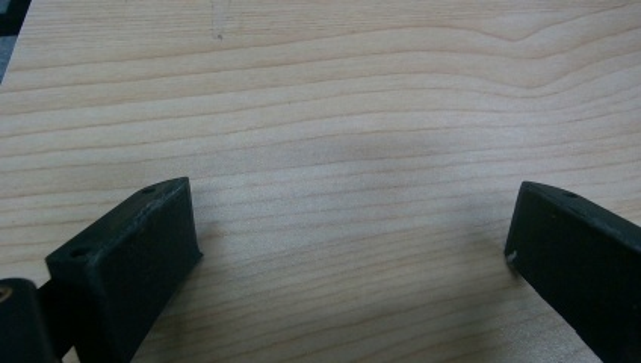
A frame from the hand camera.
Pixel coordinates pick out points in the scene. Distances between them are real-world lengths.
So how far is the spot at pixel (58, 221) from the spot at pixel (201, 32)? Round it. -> ~9 cm
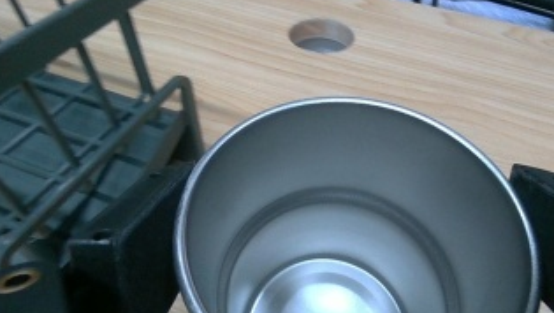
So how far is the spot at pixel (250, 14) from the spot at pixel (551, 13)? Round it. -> ~72 cm
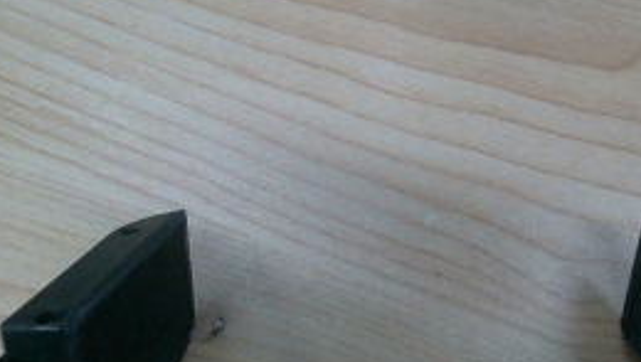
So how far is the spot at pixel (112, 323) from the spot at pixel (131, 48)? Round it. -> ~9 cm
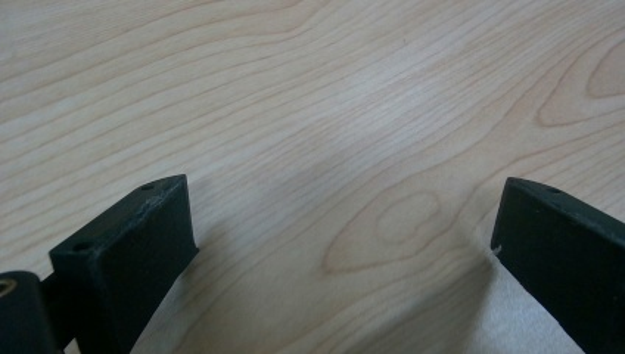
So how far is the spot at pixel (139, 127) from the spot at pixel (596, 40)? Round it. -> ~20 cm
